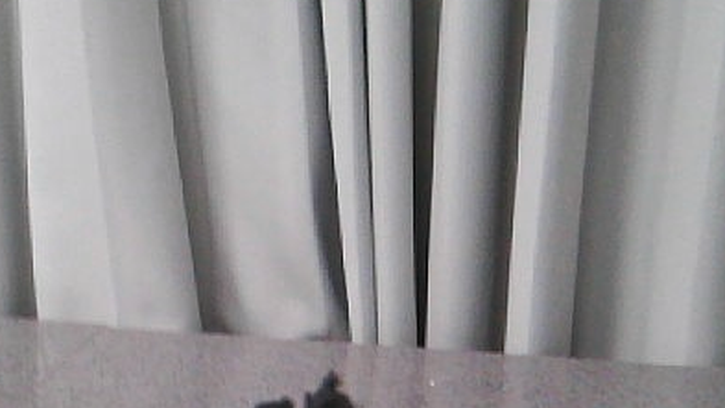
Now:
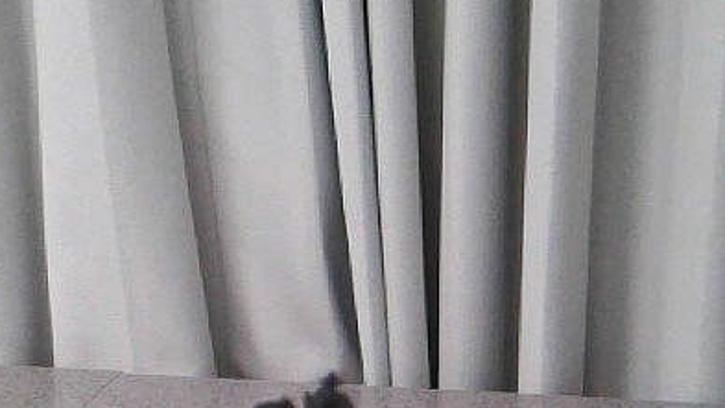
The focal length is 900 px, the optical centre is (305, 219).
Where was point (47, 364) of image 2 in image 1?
[29, 316]
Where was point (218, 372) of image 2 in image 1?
[203, 325]
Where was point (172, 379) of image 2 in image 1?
[157, 334]
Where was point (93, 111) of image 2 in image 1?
[78, 59]
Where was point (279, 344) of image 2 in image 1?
[265, 300]
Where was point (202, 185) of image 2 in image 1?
[189, 137]
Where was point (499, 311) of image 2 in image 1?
[488, 271]
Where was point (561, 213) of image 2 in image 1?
[555, 173]
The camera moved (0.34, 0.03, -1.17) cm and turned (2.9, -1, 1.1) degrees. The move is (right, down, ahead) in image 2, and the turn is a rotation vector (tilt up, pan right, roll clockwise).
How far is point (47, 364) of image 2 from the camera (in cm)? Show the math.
Same point in image 1: (29, 316)
Lens distortion: small
Without the rotation = (29, 316) rotated by (-2.9, 1, -1.1) degrees = (47, 367)
Parallax in y = 367 - 364 = 3 px, too small to triangulate
Depth ≈ 74.2 cm
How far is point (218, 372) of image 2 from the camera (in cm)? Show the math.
Same point in image 1: (203, 325)
Lens distortion: small
Without the rotation = (203, 325) rotated by (-2.9, 1, -1.1) degrees = (221, 373)
Parallax in x = 221 - 218 = 3 px, too small to triangulate
Depth ≈ 73.2 cm
